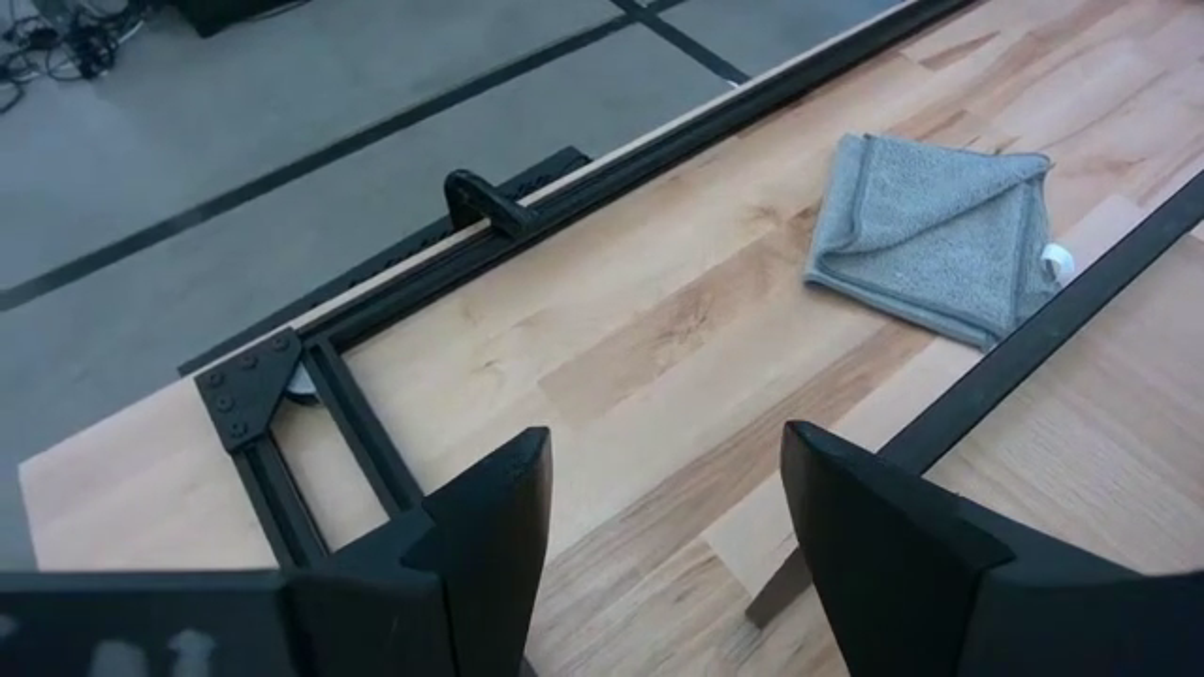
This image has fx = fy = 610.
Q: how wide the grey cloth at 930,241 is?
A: Looks like 0.151 metres.
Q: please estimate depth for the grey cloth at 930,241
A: 0.420 metres from the camera.
